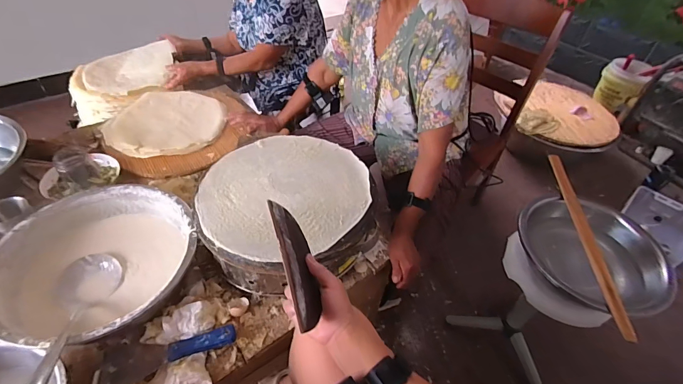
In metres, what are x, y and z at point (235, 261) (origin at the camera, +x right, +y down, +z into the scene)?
(-0.194, 0.126, 0.647)

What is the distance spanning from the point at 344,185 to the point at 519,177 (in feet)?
3.667

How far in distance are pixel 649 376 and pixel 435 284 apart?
2.128 feet

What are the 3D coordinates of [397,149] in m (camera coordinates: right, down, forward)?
(0.161, -0.123, 1.016)

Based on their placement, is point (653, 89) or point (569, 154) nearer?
point (653, 89)

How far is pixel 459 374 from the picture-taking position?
108.8cm

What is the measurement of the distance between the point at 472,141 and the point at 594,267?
443mm

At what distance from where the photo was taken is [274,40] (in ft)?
4.097

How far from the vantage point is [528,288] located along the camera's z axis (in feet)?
2.716

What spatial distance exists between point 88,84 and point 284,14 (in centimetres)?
71.5

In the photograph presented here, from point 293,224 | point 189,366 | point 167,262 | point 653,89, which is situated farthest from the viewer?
point 653,89

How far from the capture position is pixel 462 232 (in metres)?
1.534

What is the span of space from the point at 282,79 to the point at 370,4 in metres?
0.628

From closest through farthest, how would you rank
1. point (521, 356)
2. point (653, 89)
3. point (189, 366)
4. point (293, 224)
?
1. point (293, 224)
2. point (189, 366)
3. point (521, 356)
4. point (653, 89)

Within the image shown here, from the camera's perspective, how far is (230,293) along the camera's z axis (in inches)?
28.95

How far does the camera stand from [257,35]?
4.262 ft

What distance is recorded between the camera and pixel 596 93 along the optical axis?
6.060ft

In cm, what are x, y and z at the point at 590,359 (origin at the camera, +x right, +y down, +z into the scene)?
(74.5, 50.1, 105.9)

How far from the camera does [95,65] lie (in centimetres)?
131.1

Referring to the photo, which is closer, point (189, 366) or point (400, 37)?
point (189, 366)

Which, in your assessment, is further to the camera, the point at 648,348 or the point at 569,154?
the point at 569,154

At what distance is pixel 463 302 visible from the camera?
1.213 meters

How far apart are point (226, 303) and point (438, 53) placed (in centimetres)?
66.4
